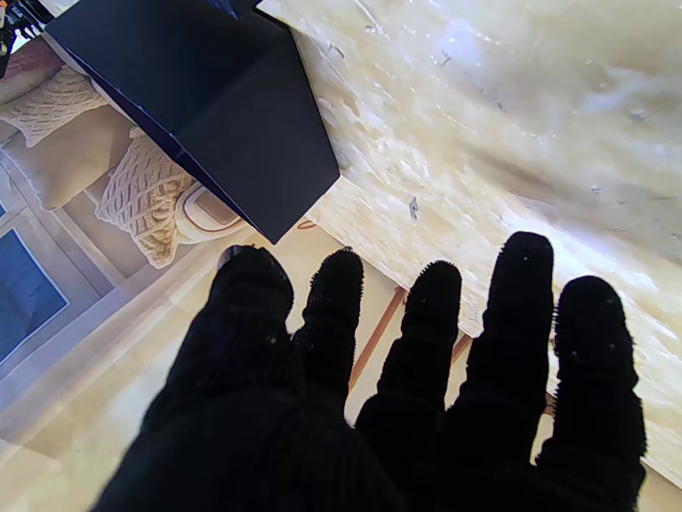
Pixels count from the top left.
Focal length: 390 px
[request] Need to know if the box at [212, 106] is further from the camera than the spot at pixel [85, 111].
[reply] no
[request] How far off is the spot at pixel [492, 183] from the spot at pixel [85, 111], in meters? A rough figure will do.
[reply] 0.96
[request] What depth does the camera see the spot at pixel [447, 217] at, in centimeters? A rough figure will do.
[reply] 23
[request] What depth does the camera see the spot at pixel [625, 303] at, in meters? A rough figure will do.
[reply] 0.17
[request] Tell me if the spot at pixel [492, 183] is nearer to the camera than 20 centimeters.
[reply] yes
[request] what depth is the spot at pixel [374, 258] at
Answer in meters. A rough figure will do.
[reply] 0.46
